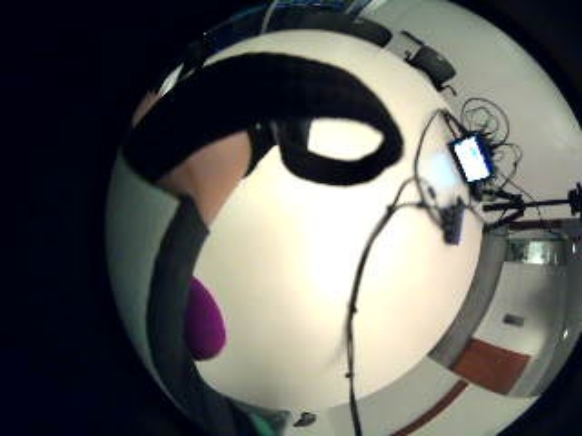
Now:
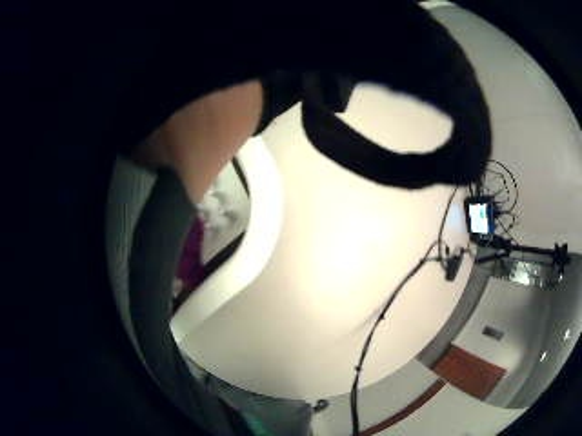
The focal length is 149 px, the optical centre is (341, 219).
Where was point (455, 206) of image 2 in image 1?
[434, 140]
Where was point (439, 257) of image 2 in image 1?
[421, 202]
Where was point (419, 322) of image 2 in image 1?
[416, 307]
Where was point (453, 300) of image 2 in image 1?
[464, 275]
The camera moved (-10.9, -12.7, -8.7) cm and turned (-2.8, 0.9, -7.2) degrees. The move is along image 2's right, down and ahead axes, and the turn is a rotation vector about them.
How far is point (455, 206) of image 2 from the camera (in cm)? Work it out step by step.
Match in image 1: (434, 140)
Lens distortion: too large to triangulate
Depth by eye ~ 37.2 cm
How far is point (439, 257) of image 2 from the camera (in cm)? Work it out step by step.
Match in image 1: (421, 202)
Lens distortion: too large to triangulate
Depth by eye ~ 34.0 cm
